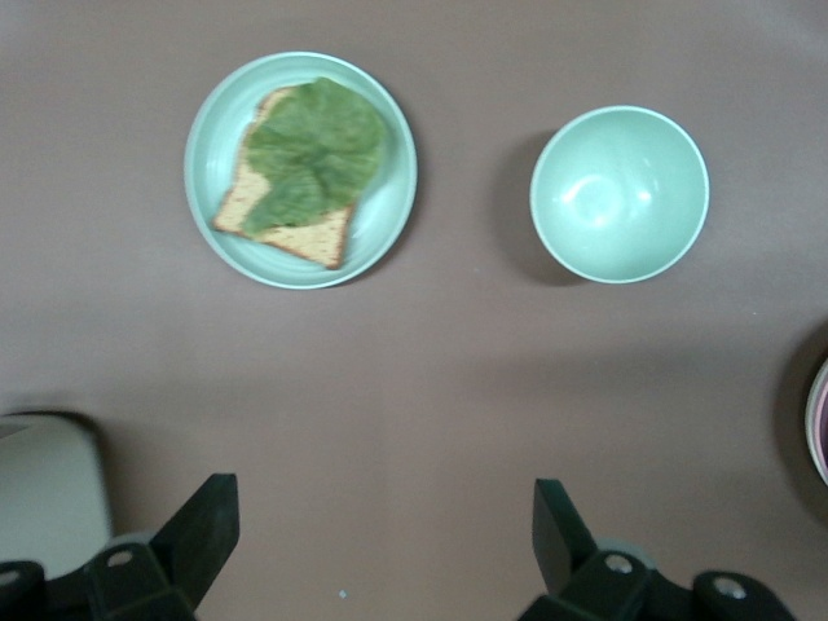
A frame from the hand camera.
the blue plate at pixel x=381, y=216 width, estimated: 20.1 cm
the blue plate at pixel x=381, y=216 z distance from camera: 44.2 cm
